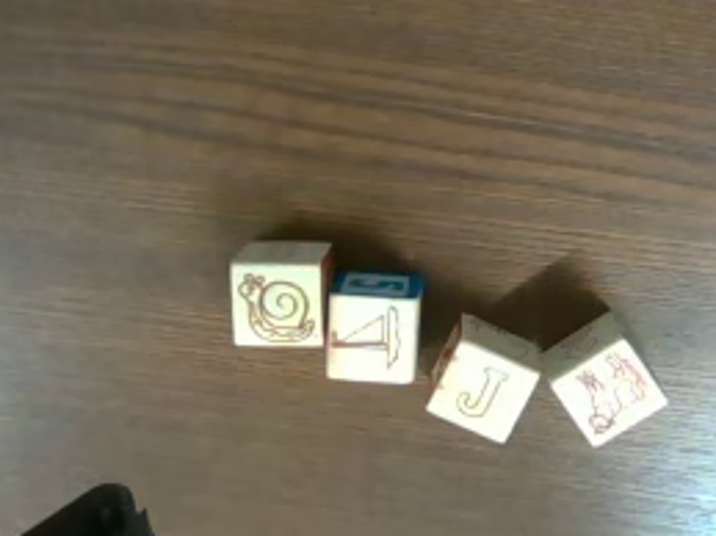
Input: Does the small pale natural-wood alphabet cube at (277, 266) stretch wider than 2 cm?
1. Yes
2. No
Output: 1
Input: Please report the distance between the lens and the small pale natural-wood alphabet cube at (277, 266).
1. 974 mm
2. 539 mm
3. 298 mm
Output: 3
